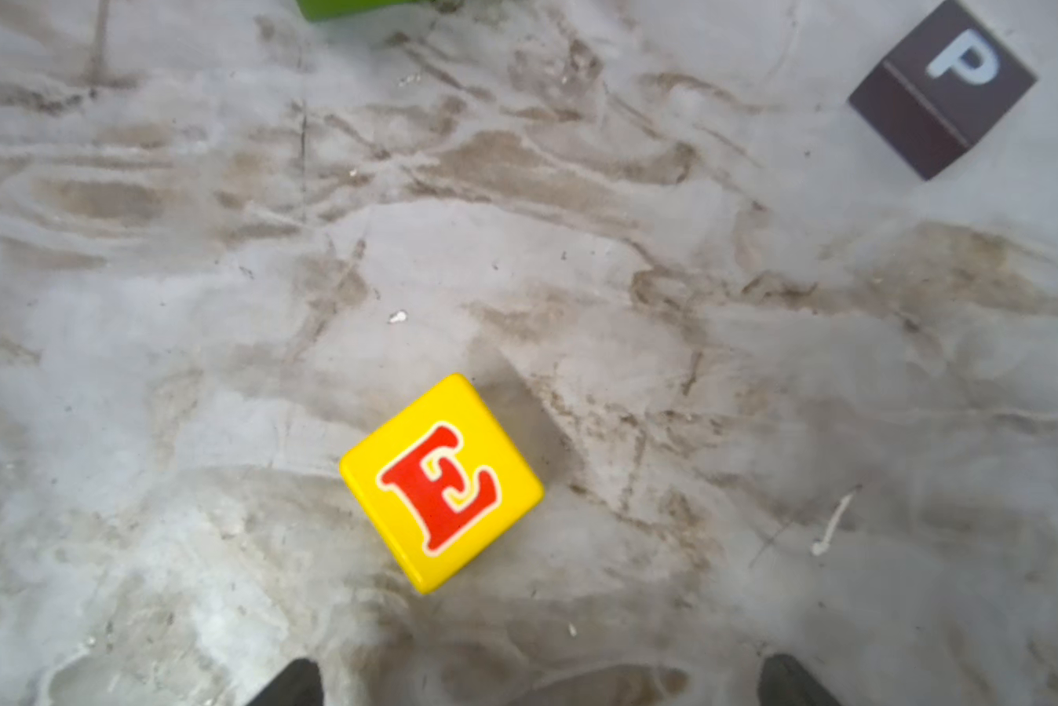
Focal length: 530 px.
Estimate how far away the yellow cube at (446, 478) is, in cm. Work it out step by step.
True span ≈ 2.9 cm
Endpoints: (378, 530), (506, 434)
Apparent span = √((506 − 378)² + (530 − 434)²) = 160 px
Depth = focal length × true span ÷ apparent span = 530 × 2.9 ÷ 160 = 9.6 cm
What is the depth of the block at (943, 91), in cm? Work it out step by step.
True span ≈ 2.9 cm
Endpoints: (897, 45), (986, 134)
Apparent span = √((986 − 897)² + (134 − 45)²) = 126 px
Depth = focal length × true span ÷ apparent span = 530 × 2.9 ÷ 126 = 12.2 cm
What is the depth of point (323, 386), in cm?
12.0
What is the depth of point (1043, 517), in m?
0.126
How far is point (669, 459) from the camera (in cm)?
12.3
